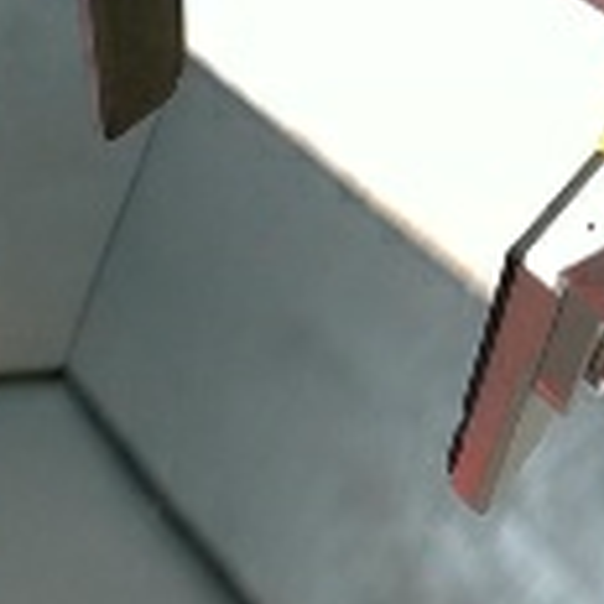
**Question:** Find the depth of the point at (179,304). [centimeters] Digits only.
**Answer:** 51.9

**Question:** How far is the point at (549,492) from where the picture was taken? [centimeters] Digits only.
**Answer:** 43.7

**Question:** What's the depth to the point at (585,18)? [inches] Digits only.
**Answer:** 21.6

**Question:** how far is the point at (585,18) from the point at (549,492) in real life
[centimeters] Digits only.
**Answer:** 24.3

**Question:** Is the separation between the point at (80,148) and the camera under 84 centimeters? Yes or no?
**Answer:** Yes

